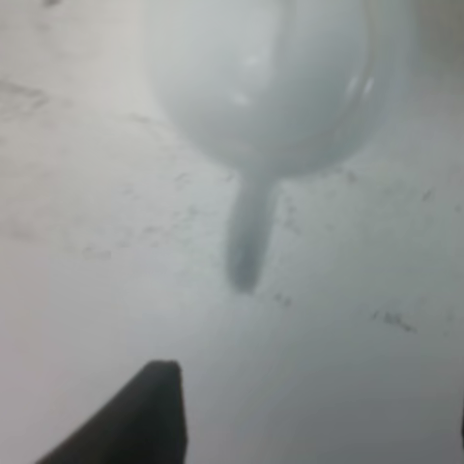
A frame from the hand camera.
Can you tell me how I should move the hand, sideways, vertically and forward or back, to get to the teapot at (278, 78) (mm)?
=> It needs 10 mm to the left, 48 mm up and 103 mm forward.
